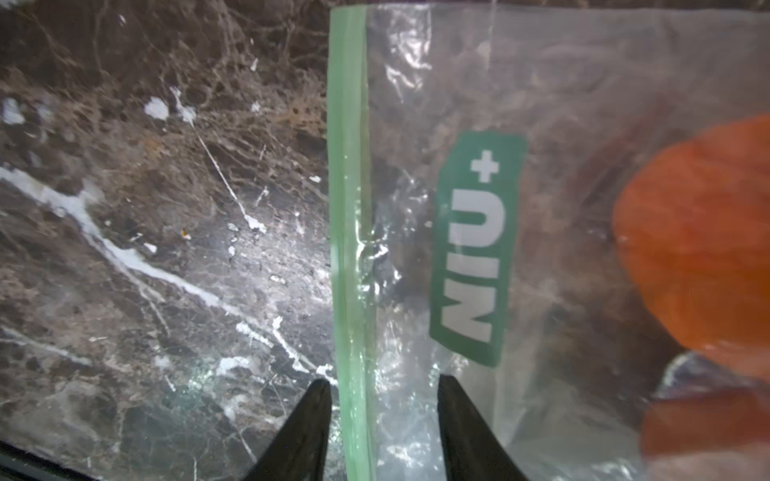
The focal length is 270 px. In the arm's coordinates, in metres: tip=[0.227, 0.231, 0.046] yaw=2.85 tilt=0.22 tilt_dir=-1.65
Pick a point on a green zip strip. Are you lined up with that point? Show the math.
Green zip strip: at (346, 333)
Spot straight below the gripper: (389, 332)
Error right in the picture ≈ -0.021 m
Error up in the picture ≈ -0.001 m
Picture right, in the arm's axes = (cos(yaw), sin(yaw)) = (cos(2.85), sin(2.85)) = (-0.958, 0.287)
Picture up, in the arm's axes = (-sin(yaw), cos(yaw)) = (-0.287, -0.958)
Move = error right × picture right + error up × picture up = -0.021 × (-0.958, 0.287) + (-0.001) × (-0.287, -0.958) = (0.020, -0.005) m
Goal = tip + move = (0.227, 0.231) + (0.020, -0.005) = (0.247, 0.226) m
Distance to move = √(0.020² + (-0.005)²) = 0.021 m
Lined up (within 0.02 m)? 0.021 ≥ 0.02, so no
